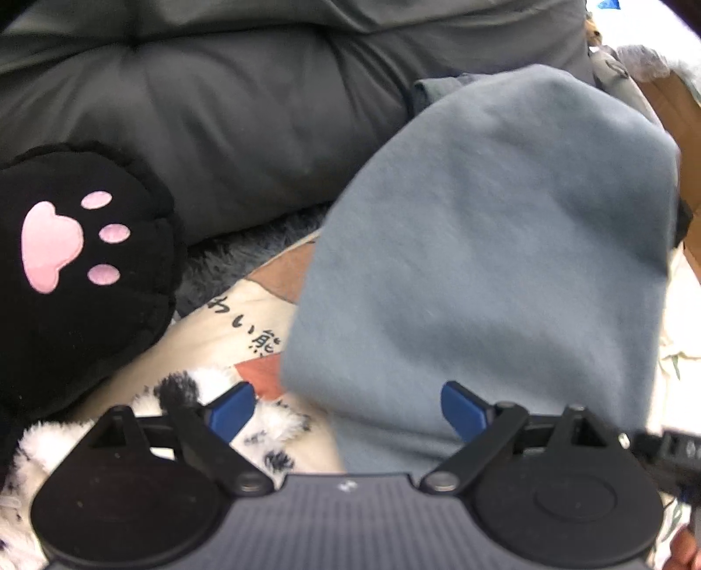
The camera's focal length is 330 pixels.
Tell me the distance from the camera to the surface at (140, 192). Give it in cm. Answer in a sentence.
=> It's roughly 17.9 cm from the lens.
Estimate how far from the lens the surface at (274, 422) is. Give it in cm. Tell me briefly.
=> Looks like 18.9 cm.
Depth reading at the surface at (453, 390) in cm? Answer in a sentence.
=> The depth is 12.2 cm.
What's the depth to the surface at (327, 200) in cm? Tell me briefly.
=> Around 34.7 cm.
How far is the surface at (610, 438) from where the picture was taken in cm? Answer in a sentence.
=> I'd say 6.5 cm.
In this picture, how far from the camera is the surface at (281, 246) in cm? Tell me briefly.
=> Approximately 32.5 cm.
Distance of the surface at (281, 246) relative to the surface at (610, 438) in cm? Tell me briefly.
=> approx 31.6 cm
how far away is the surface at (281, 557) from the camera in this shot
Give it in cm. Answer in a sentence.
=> That's 3.8 cm.
